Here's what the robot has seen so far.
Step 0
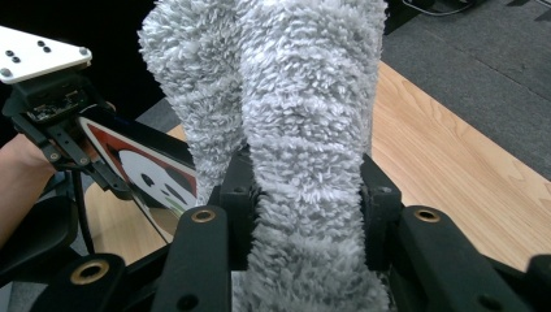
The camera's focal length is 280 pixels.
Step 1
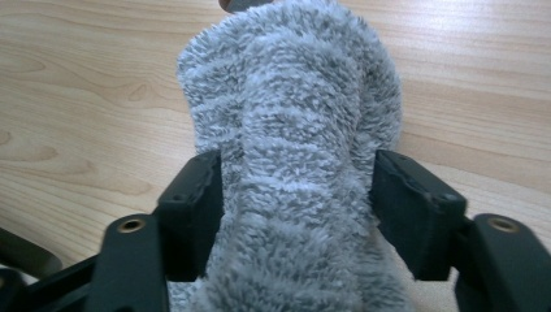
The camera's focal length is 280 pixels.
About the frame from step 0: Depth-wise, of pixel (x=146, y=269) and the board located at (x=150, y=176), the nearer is pixel (x=146, y=269).
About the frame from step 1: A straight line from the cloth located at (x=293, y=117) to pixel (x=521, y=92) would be 13.3cm long.
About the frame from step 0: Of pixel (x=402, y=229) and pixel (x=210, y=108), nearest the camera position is pixel (x=402, y=229).
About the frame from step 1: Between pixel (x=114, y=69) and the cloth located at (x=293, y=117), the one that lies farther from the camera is pixel (x=114, y=69).
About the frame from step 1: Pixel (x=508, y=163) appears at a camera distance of 12.8cm.
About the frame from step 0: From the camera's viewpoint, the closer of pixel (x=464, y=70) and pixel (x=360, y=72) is pixel (x=360, y=72).
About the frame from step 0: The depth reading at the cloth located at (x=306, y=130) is 7.6cm.
